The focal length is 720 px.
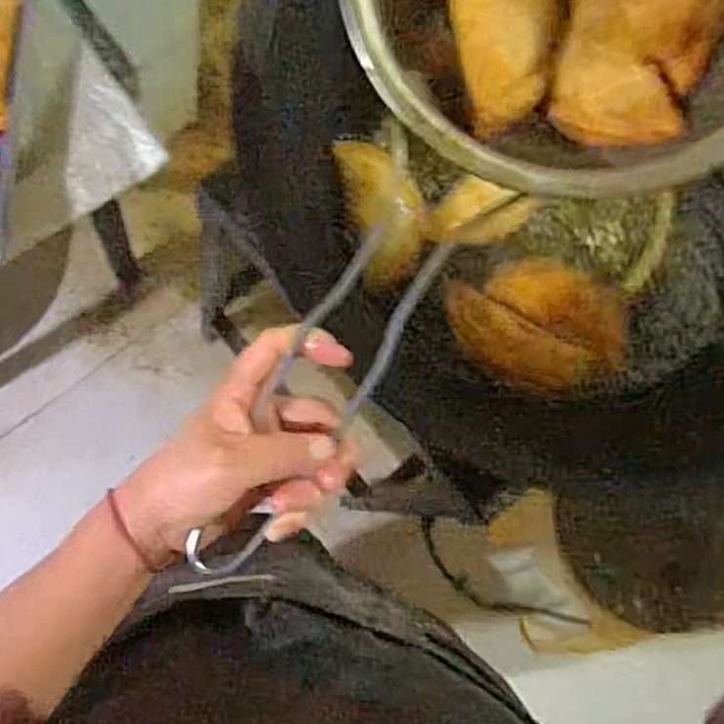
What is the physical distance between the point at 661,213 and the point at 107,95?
1.704ft

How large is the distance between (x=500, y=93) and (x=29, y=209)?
0.402 m

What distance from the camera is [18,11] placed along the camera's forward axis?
1.975 ft

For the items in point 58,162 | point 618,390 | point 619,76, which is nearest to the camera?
point 619,76

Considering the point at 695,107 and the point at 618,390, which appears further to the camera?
the point at 618,390

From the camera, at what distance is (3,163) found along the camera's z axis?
1.865ft

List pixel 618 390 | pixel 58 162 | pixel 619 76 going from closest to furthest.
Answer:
pixel 619 76, pixel 58 162, pixel 618 390

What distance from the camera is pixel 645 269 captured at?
71.7 centimetres

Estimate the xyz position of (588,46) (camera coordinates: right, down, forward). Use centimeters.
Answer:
(11.1, -16.2, 41.6)

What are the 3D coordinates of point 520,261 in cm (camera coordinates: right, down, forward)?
(13.1, -8.6, 68.4)

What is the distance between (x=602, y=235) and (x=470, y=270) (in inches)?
5.39

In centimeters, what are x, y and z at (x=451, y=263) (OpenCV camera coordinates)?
(6.9, -8.3, 65.7)

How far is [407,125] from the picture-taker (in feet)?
1.229

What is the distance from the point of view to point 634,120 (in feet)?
1.374

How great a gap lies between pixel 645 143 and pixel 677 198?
0.353 metres

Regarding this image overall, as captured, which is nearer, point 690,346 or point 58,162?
point 58,162

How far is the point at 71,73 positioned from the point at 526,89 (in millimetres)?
428

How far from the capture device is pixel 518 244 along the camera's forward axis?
0.684 meters

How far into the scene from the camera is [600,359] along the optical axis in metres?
0.682

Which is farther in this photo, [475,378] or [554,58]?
[475,378]

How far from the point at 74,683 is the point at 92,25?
22.88 inches

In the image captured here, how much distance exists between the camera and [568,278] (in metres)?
0.697

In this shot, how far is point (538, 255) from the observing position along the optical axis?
2.278ft
